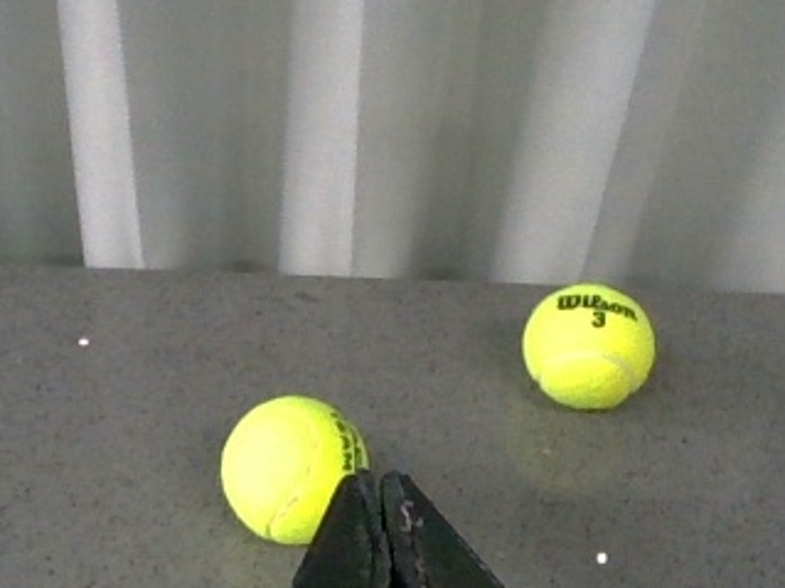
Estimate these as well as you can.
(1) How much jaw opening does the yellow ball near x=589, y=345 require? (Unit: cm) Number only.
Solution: 6.7
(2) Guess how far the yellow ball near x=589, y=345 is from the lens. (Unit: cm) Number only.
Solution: 51.4
